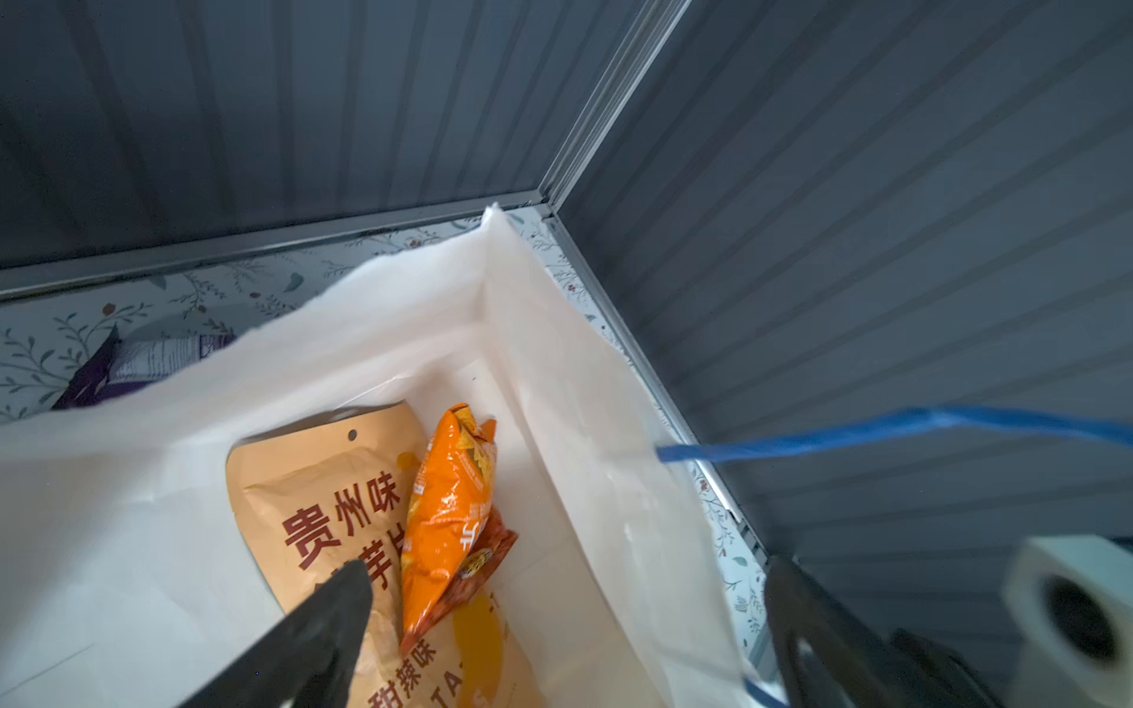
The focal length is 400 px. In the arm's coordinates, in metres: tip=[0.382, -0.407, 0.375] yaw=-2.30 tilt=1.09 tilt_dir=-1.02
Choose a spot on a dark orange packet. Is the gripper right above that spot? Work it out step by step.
Dark orange packet: pixel (450, 489)
Spot straight below the gripper: (408, 607)
Offset right in the image ≈ 0.011 m
Offset up in the image ≈ 0.061 m
Image right, in the arm's axes = (cos(yaw), sin(yaw)) = (cos(-2.30), sin(-2.30)) = (-0.666, -0.746)
Image up, in the arm's axes = (-sin(yaw), cos(yaw)) = (0.746, -0.666)
Move = offset right × image right + offset up × image up = 0.011 × (-0.666, -0.746) + 0.061 × (0.746, -0.666) = (0.038, -0.049) m
Target = tip + move = (0.382, -0.407) + (0.038, -0.049) = (0.420, -0.456) m
Distance to move = √(0.038² + (-0.049)²) = 0.062 m
Lined up (within 0.02 m)? 0.062 ≥ 0.02, so no
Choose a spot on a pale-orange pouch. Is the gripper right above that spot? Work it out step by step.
Pale-orange pouch: pixel (325, 489)
Spot straight below the gripper: (408, 607)
Offset right in the image ≈ -0.060 m
Offset up in the image ≈ 0.058 m
Image right, in the arm's axes = (cos(yaw), sin(yaw)) = (cos(-2.30), sin(-2.30)) = (-0.666, -0.746)
Image up, in the arm's axes = (-sin(yaw), cos(yaw)) = (0.746, -0.666)
Move = offset right × image right + offset up × image up = -0.060 × (-0.666, -0.746) + 0.058 × (0.746, -0.666) = (0.083, 0.006) m
Target = tip + move = (0.382, -0.407) + (0.083, 0.006) = (0.465, -0.401) m
Distance to move = √(0.083² + 0.006²) = 0.083 m
Lined up (within 0.02 m)? 0.083 ≥ 0.02, so no
